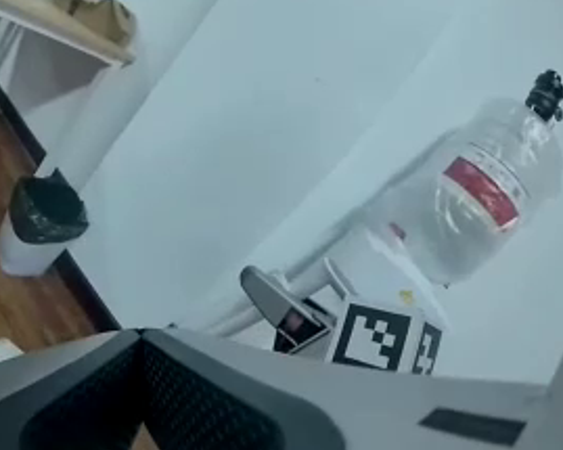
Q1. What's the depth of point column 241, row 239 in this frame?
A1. 33.0 inches.

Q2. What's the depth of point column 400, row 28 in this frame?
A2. 27.6 inches.

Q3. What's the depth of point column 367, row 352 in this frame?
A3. 10.3 inches.

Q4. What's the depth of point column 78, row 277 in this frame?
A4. 37.4 inches.

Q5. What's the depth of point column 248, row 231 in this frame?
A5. 32.8 inches.

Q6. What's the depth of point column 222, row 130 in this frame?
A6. 31.5 inches.

